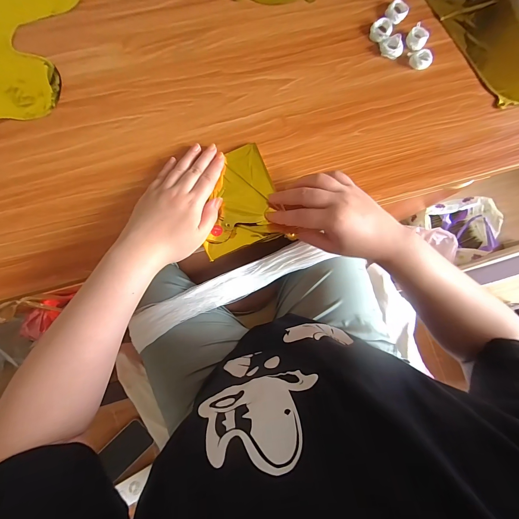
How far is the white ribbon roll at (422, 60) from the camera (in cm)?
39.6
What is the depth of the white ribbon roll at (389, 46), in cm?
39.6
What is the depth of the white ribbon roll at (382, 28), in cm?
39.9
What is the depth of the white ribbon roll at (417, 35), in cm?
39.8
